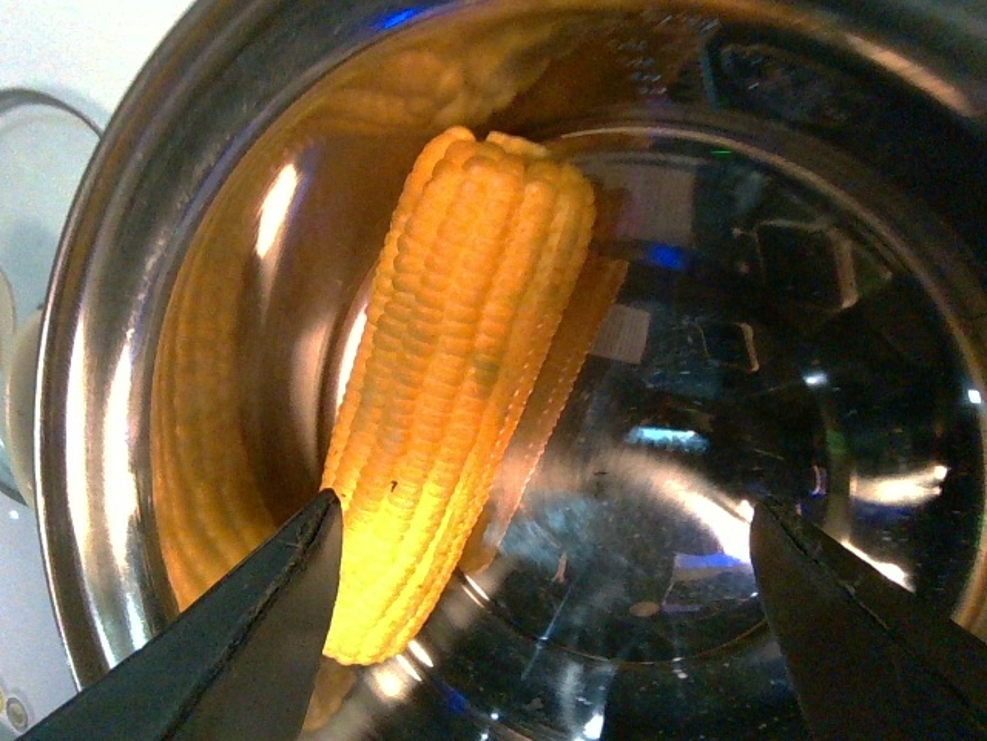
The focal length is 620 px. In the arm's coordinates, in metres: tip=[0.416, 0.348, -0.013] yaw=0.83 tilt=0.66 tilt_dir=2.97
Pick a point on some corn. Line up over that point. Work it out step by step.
Corn: pixel (463, 386)
Where the gripper would land: (641, 456)
Offset right in the picture: about -0.037 m
Offset up in the picture: about 0.021 m
Picture right, in the arm's axes = (cos(yaw), sin(yaw)) = (cos(0.83), sin(0.83)) = (0.675, 0.738)
Picture up, in the arm's axes = (-sin(yaw), cos(yaw)) = (-0.738, 0.675)
Move = offset right * picture right + offset up * picture up = -0.037 * (0.675, 0.738) + 0.021 * (-0.738, 0.675) = (-0.040, -0.013) m
New position = tip + move = (0.416, 0.348) + (-0.040, -0.013) = (0.376, 0.335) m
Distance to move = sqrt((-0.040)^2 + (-0.013)^2) = 0.042 m
Lined up before the move (within 0.02 m)? 0.042 >= 0.02, so no
